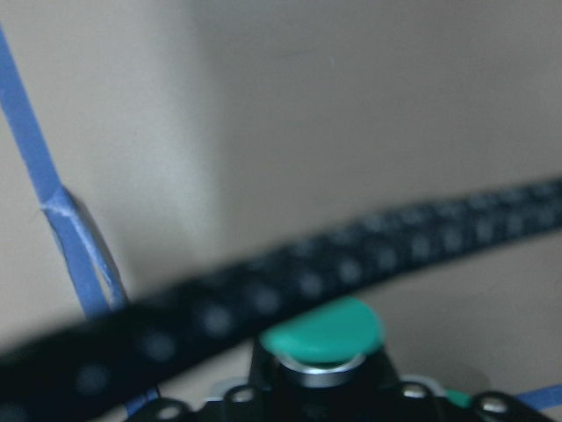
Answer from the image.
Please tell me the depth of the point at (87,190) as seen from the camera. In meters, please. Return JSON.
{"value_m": 0.148}
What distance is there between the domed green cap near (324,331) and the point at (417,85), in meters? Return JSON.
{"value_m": 0.089}
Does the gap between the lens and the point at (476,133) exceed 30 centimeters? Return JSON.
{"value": false}
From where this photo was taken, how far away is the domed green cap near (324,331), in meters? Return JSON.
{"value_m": 0.134}
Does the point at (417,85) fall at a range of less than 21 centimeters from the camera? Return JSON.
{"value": true}
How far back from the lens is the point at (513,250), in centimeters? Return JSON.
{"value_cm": 15.3}
